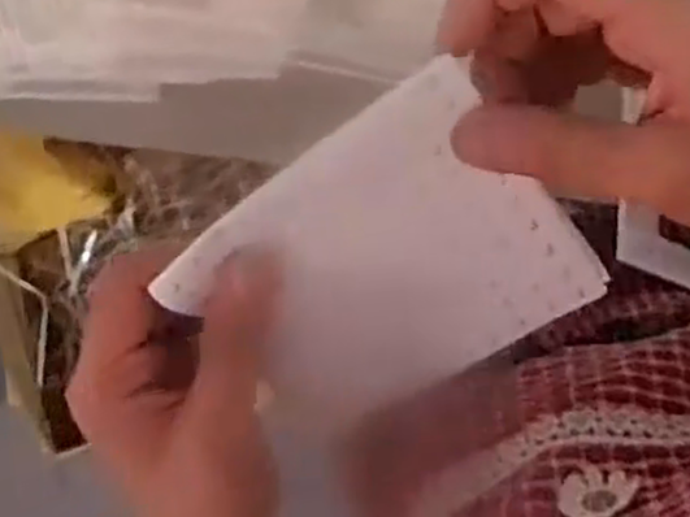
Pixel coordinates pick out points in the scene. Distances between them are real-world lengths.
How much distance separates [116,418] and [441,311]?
123mm

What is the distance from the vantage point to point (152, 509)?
34.7 cm

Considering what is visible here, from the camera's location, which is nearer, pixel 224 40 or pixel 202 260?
pixel 202 260

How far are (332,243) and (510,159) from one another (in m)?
0.072

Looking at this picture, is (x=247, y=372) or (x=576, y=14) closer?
(x=576, y=14)

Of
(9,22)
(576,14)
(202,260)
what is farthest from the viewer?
(9,22)

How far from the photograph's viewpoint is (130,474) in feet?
1.112

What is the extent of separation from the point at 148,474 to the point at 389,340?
0.329ft

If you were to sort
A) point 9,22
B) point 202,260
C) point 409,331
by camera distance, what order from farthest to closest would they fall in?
point 9,22
point 409,331
point 202,260

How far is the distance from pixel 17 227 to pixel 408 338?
760 mm

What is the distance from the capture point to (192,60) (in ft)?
1.618

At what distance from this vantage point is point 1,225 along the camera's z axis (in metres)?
1.037

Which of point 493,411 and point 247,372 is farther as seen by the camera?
point 493,411

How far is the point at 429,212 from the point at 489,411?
0.091 m

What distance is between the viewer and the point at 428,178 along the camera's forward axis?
0.342 m

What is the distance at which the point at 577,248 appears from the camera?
0.353m

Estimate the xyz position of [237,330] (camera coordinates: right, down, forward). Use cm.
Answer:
(-3.8, 2.5, 34.6)

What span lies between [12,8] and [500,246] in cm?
31.5

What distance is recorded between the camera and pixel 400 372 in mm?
375

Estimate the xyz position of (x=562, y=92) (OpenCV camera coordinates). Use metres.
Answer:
(0.073, -0.056, 0.333)

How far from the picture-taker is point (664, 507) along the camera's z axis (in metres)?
0.301

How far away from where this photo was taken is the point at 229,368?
346 millimetres

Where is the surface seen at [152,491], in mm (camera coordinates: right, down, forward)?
(-68, 82, 343)
